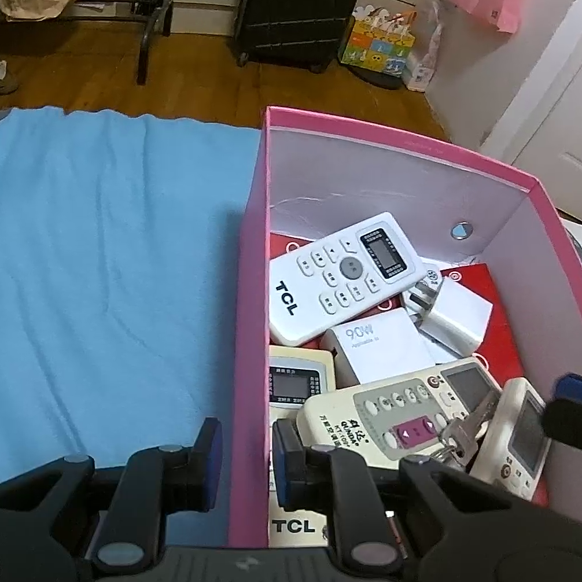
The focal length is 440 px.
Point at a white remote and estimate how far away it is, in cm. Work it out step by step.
Pixel: (330, 280)
Opposite edges: (317, 240), (356, 315)
Apparent span = √((356 - 317)² + (315 - 240)²) = 85 px
Physical span ≈ 5.7 cm
Depth = focal length × physical span / apparent span = 440 × 5.7 / 85 = 29.5 cm
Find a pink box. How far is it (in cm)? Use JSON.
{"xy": [327, 173], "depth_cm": 27.0}
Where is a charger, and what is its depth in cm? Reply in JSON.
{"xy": [452, 314], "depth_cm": 26.4}
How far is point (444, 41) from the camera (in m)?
1.26
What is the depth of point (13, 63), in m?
1.07
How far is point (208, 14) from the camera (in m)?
1.25
